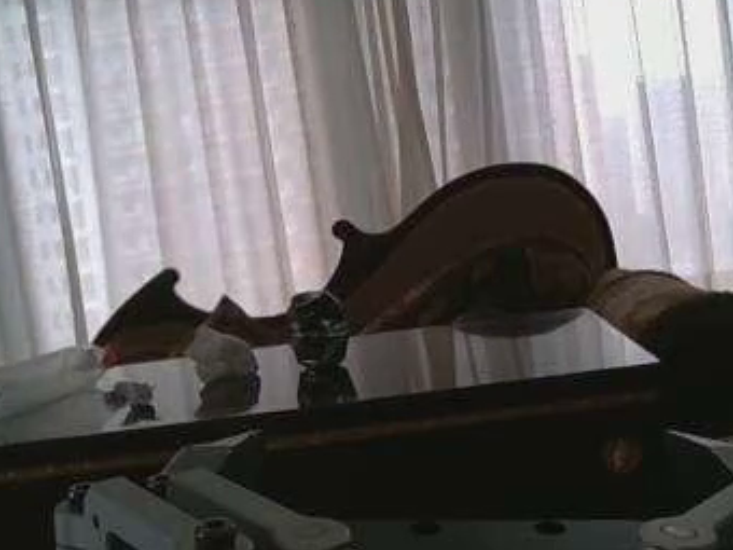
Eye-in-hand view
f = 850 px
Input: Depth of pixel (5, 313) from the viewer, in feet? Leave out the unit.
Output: 10.7
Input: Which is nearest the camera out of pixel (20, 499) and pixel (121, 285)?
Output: pixel (20, 499)
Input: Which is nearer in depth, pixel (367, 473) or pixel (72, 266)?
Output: pixel (367, 473)
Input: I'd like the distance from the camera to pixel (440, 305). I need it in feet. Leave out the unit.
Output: 7.5
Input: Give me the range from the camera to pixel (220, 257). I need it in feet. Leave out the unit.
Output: 10.5
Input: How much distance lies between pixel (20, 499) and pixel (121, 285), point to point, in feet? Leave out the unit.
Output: 7.8
